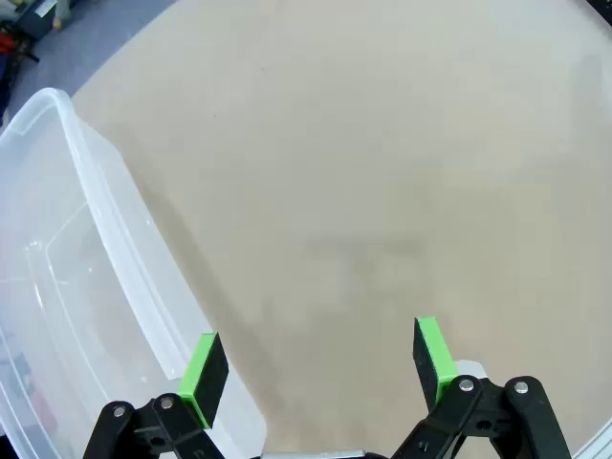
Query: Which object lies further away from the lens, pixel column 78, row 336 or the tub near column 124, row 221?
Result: Pixel column 78, row 336
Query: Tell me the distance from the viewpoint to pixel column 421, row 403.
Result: 22.7 cm
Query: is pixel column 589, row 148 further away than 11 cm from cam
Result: Yep
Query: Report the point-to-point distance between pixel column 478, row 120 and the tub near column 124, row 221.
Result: 26.8 cm
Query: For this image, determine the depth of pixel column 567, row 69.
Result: 23.3 cm
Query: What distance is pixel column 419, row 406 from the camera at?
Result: 22.6 cm
